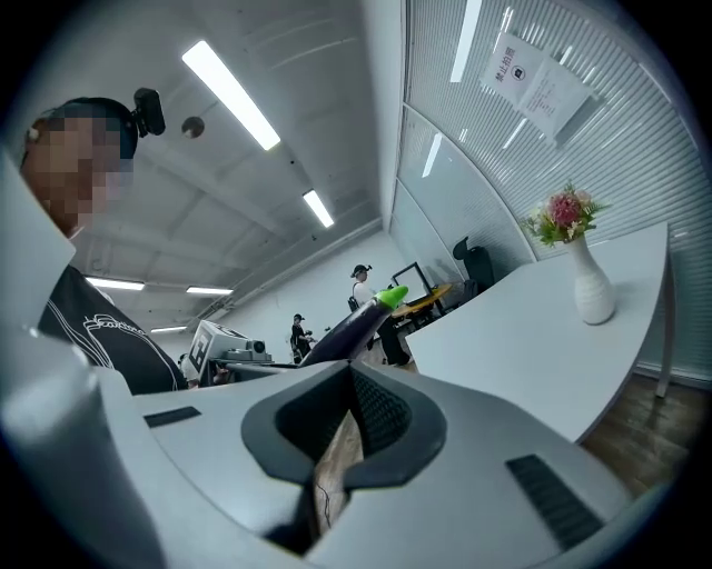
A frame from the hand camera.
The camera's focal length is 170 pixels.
Query: Which lies at the greater depth: the point at 254,256 or the point at 345,342?
a. the point at 254,256 b. the point at 345,342
Result: a.
Query: Report the point-to-point distance between the point at 316,273 and the eggplant @ 350,321.
a. 1012 cm b. 4513 cm c. 479 cm d. 2137 cm
Result: c.
Query: Find the distance between the point at 316,273 and the camera.
a. 983 cm b. 481 cm c. 235 cm d. 115 cm
Result: b.
Query: The point at 265,238 or the eggplant @ 350,321: which one is farther away from the camera?
a. the point at 265,238 b. the eggplant @ 350,321
Result: a.
Query: What's the depth to the point at 446,392?
a. 6 cm b. 2 cm c. 1 cm d. 3 cm
Result: a.
